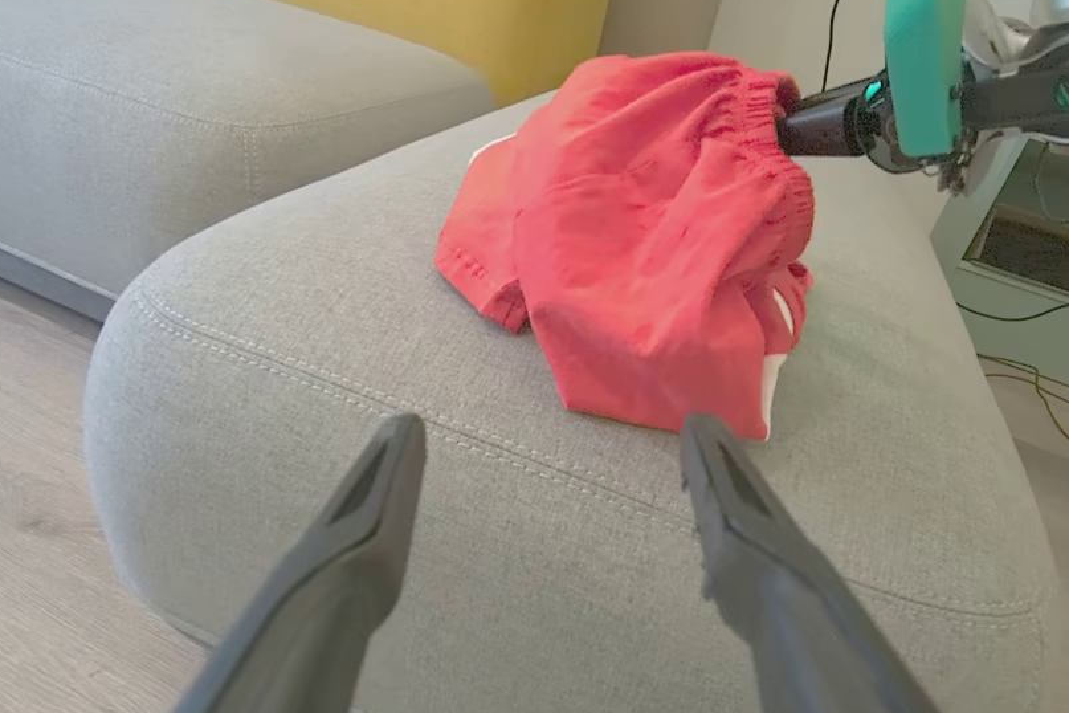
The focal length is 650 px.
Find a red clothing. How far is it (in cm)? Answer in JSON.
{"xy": [623, 237], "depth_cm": 28.1}
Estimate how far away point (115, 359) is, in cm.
34.7
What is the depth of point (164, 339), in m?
0.338
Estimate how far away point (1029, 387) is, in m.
1.250
